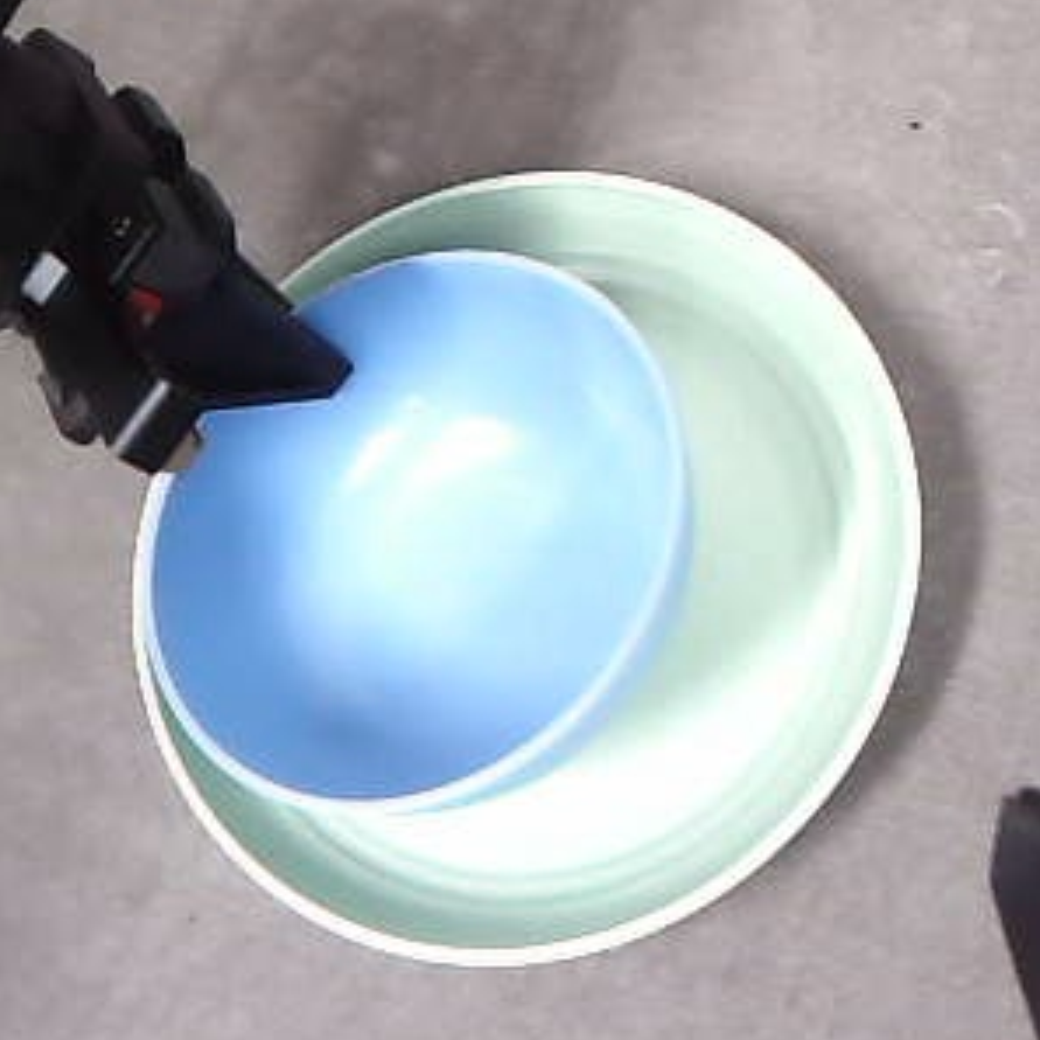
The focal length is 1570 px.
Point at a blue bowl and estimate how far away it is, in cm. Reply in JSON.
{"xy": [421, 572], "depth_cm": 40.1}
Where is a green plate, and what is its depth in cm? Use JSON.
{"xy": [747, 723], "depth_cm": 37.1}
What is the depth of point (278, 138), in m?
0.478
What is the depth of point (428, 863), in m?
0.387
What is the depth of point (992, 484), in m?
0.370
